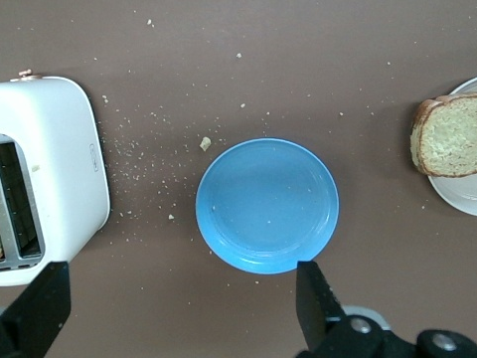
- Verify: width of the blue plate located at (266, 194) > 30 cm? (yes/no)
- no
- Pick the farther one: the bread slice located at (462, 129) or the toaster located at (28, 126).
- the bread slice
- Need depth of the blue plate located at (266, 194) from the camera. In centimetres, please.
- approximately 54.9 cm
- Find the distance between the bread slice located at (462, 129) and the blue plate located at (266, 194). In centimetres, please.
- approximately 26.6 cm
